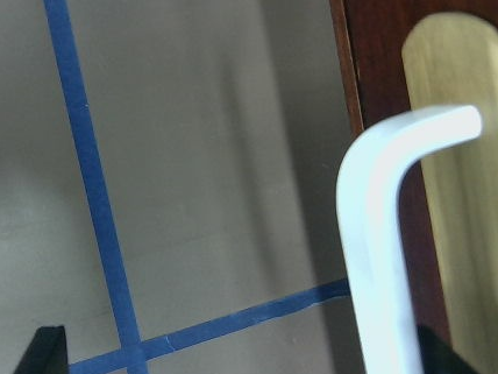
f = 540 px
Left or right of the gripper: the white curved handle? right
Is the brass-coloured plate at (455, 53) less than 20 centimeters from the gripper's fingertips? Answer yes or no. yes
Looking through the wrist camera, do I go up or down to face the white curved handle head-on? up
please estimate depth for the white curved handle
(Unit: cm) 13.4
